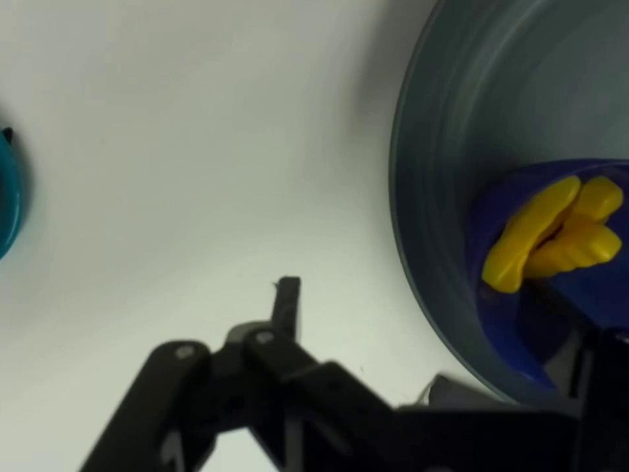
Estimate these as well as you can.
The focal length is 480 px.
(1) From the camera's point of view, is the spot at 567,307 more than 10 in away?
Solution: No.
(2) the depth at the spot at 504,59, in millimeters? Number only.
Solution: 202
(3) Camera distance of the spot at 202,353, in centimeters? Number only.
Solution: 11.2
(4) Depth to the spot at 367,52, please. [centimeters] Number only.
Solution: 21.3
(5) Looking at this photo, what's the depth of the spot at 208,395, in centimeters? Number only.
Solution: 11.1
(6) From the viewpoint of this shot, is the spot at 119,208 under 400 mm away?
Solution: Yes.
